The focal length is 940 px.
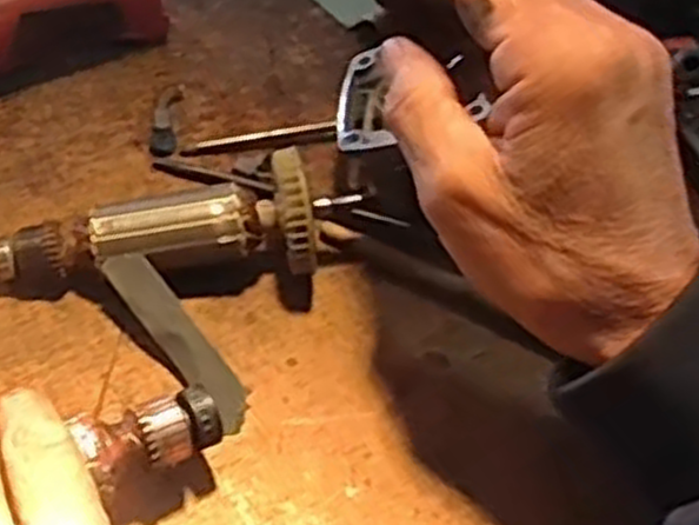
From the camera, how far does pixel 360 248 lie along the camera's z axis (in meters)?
0.407

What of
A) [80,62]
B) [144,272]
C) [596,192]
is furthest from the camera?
[80,62]

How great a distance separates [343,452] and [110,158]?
177 mm

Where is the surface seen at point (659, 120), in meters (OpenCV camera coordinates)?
(0.086, -0.041, 0.285)

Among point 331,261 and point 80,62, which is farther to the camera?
point 80,62

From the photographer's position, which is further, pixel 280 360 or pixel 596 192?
pixel 280 360

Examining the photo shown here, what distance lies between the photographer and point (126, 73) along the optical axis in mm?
464

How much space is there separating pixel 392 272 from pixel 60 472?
184 millimetres

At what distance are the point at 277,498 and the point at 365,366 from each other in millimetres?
66

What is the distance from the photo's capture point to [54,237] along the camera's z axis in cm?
36.5

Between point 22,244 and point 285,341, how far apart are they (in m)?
0.112

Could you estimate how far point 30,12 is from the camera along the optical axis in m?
0.419

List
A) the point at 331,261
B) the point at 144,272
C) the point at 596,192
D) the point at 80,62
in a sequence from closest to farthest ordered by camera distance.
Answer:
the point at 596,192 → the point at 144,272 → the point at 331,261 → the point at 80,62

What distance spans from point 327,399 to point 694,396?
5.30 inches

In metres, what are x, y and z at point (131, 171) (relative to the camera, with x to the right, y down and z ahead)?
(-0.101, -0.042, 0.425)

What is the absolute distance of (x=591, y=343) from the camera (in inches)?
11.36

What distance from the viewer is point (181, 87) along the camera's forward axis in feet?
1.499

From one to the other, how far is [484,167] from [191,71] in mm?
232

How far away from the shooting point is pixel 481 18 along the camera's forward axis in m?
0.281

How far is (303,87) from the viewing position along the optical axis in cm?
47.1

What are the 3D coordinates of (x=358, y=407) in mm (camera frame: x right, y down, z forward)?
(2, 55, 365)

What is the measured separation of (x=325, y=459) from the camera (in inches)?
13.75

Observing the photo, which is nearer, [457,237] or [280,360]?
[457,237]
